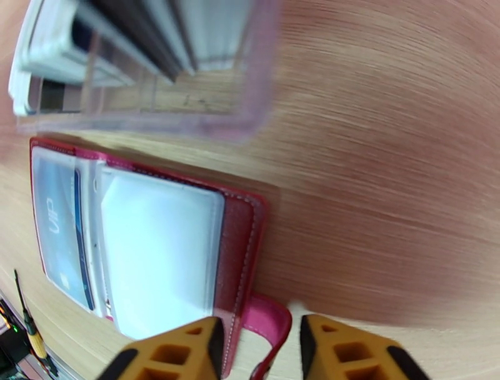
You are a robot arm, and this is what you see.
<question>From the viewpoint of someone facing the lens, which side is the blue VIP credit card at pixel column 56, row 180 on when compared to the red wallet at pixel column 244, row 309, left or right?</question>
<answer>right</answer>
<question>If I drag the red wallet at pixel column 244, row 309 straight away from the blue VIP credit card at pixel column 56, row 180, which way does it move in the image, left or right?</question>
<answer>right</answer>
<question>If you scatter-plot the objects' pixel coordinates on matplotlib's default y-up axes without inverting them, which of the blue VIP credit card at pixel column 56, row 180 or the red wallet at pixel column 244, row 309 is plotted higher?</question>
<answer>the red wallet</answer>
